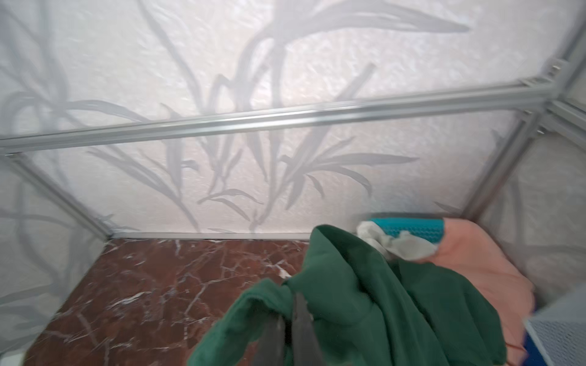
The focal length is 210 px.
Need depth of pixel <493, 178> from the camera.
From the lens, pixel <493, 178> is about 0.442 metres away.
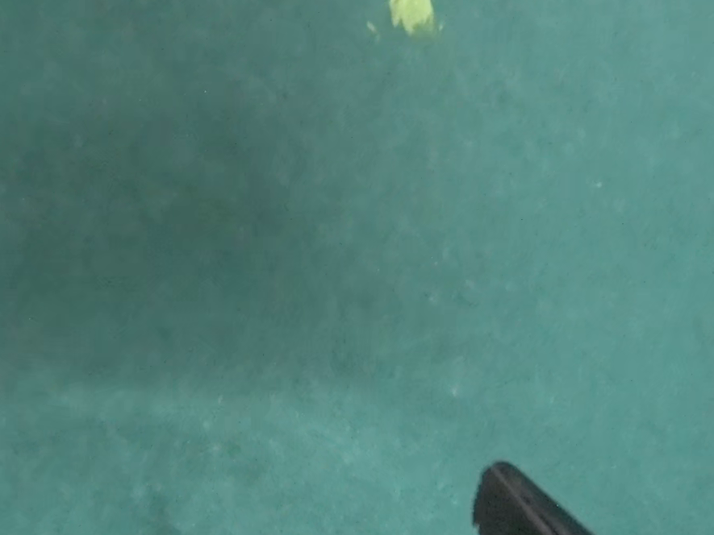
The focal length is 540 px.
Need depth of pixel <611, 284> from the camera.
From the lens, pixel <611, 284> is about 0.202 metres away.
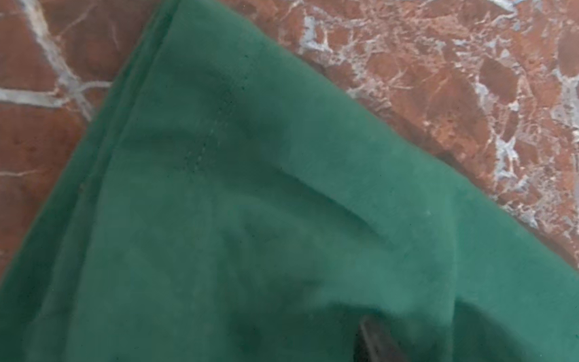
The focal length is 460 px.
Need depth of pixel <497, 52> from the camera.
From the lens, pixel <497, 52> is about 0.173 metres away.
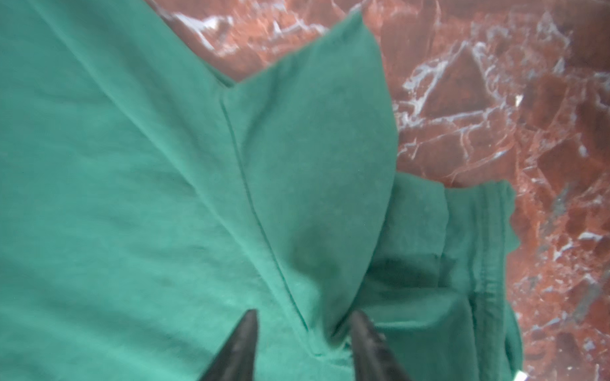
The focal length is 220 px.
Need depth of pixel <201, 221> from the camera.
From the lens, pixel <201, 221> is about 0.151 metres away.
